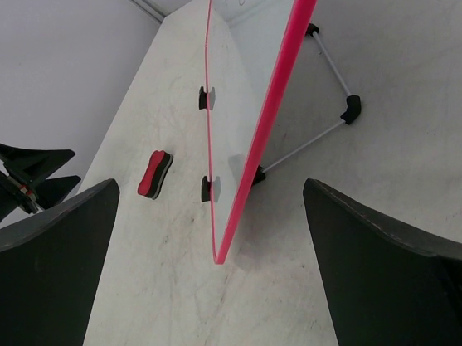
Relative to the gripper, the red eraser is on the left.
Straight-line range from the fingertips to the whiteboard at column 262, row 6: nine centimetres.
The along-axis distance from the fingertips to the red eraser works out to twenty centimetres.
